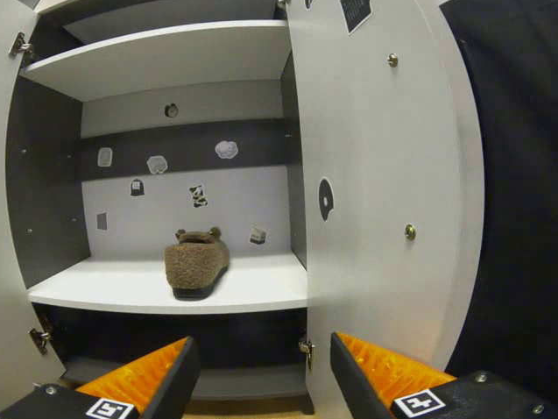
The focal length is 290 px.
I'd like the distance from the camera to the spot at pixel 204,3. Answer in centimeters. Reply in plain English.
The spot at pixel 204,3 has a depth from the camera of 43.2 cm.

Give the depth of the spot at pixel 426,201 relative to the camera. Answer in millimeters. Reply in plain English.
In this image, the depth of the spot at pixel 426,201 is roughly 115 mm.

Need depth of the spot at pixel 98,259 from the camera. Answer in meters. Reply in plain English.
The range from the camera to the spot at pixel 98,259 is 0.562 m.

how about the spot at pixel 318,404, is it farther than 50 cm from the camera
no

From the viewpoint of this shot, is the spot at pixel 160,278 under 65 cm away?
yes

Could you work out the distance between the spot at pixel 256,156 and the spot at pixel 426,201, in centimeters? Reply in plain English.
The spot at pixel 256,156 and the spot at pixel 426,201 sit about 54.6 cm from each other.

